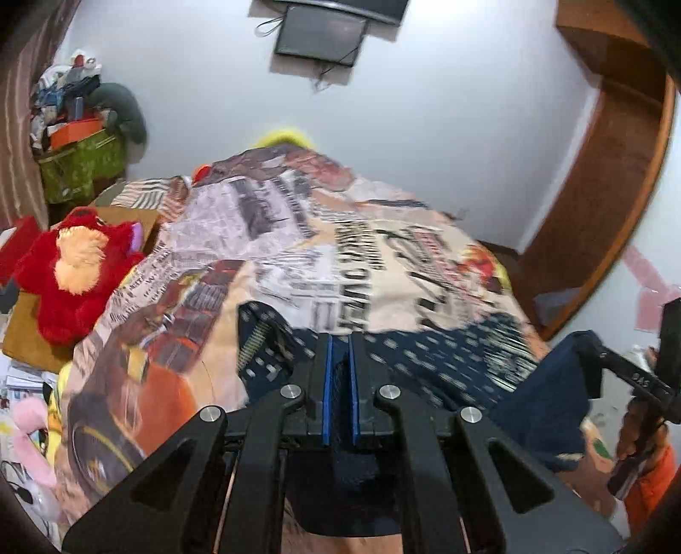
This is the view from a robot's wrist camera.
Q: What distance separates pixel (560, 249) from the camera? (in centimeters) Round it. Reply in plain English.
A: The depth of pixel (560, 249) is 154 cm.
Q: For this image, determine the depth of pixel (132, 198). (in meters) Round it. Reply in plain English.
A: Measured from the camera, pixel (132, 198) is 0.63 m away.
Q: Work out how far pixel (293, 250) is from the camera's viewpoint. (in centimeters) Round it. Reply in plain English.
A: Pixel (293, 250) is at a depth of 49 cm.
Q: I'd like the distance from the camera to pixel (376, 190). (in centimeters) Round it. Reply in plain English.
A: The distance from the camera to pixel (376, 190) is 71 cm.
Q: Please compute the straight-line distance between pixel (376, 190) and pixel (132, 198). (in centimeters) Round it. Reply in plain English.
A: distance from pixel (376, 190) to pixel (132, 198) is roughly 79 cm
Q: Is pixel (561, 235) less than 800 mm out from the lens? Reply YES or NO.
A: NO
